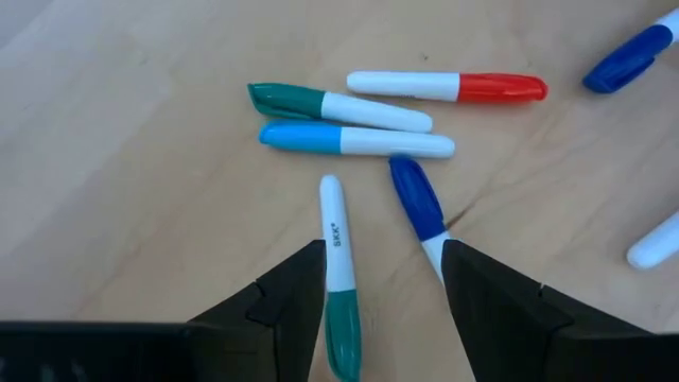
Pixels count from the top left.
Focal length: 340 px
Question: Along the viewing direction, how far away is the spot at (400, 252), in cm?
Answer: Looks like 15.5 cm.

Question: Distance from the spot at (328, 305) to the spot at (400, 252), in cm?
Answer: Around 4.0 cm.

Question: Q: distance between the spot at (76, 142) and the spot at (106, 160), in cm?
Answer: 2.0 cm or so.

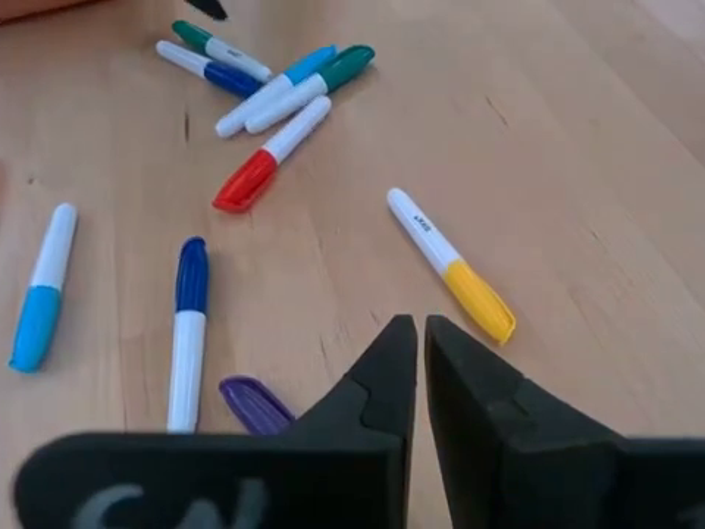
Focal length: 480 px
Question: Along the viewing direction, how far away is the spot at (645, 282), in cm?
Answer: Looks like 19.6 cm.

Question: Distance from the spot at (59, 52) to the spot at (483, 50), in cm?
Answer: Around 28.2 cm.

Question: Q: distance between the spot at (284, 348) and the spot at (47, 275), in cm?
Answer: 11.6 cm or so.

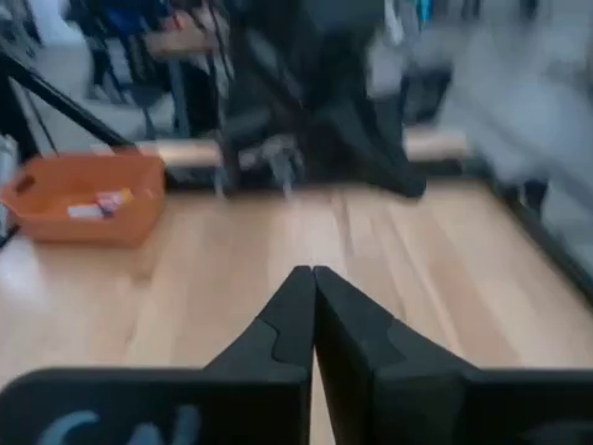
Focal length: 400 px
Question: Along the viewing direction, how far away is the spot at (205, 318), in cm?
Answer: Looks like 43.2 cm.

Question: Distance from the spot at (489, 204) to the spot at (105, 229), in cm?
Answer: Around 54.9 cm.

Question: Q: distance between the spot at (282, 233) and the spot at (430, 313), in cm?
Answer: 22.0 cm or so.

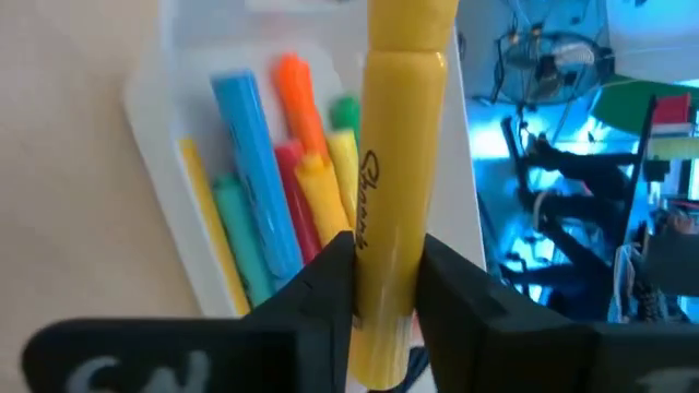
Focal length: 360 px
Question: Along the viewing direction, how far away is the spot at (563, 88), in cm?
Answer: Looks like 266.9 cm.

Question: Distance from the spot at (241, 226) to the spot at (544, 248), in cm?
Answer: Around 230.9 cm.

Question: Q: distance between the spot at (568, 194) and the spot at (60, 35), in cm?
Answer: 256.5 cm or so.

